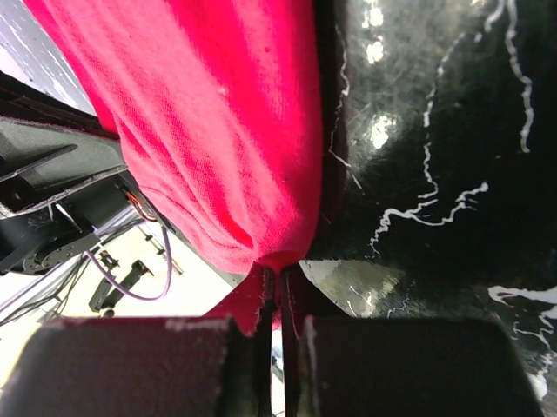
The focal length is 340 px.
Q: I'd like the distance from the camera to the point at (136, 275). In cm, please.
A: 141.1 cm.
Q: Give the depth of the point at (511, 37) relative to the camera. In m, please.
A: 0.037 m.
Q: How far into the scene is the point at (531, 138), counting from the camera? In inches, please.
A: 1.7 in.
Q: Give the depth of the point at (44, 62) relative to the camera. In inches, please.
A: 11.6 in.
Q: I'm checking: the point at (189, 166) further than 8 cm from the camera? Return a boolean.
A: True
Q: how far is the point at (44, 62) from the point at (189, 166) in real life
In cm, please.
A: 27.5 cm.
